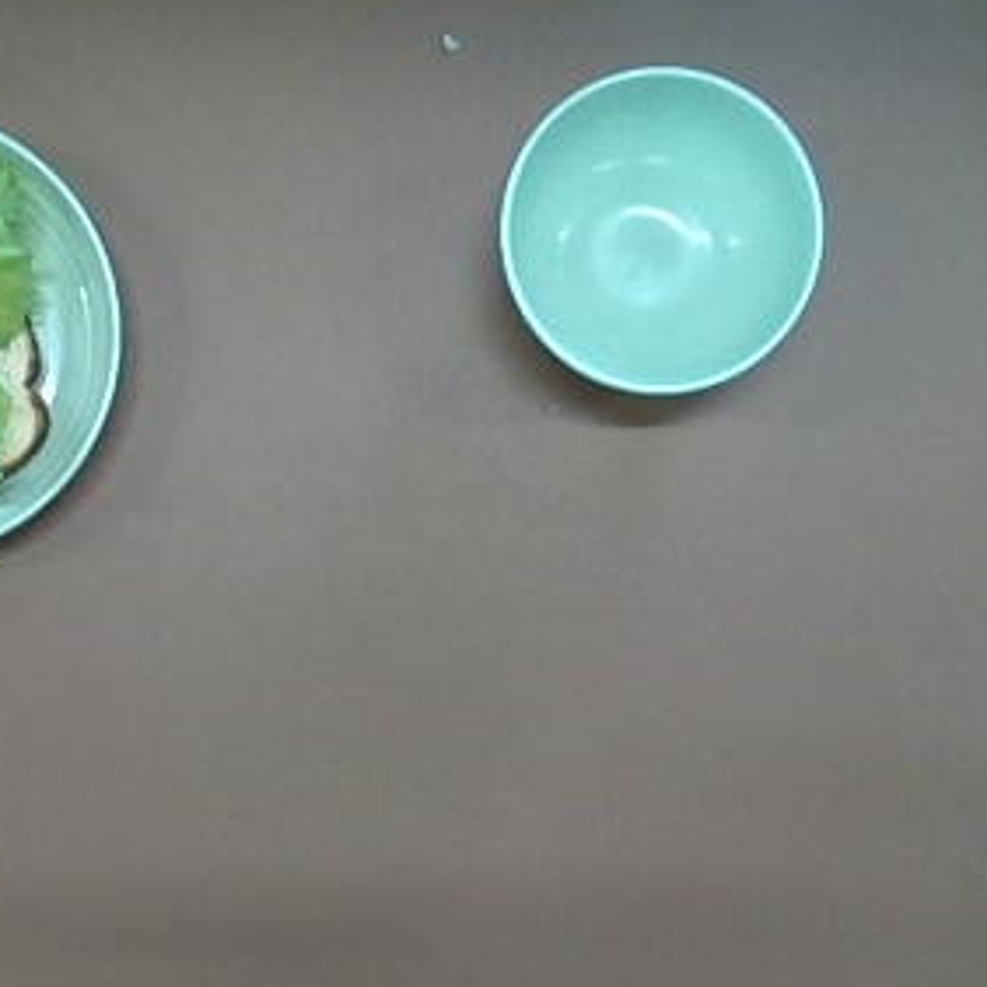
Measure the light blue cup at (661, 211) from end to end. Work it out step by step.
Actual size ≈ 13.5 cm
Opposite edges: (661, 68), (661, 393)
Size in the image = 393 - 68 = 325 px
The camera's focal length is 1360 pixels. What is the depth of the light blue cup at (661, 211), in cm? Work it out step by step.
Depth = focal length × actual size / size in the image = 1360 × 13.5 / 325 = 56.5 cm
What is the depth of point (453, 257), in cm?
61.9
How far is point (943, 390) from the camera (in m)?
0.618
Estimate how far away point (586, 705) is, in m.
0.631
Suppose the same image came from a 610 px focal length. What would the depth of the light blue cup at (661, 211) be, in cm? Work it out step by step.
Depth = focal length × actual size / size in the image = 610 × 13.5 / 325 = 25.3 cm
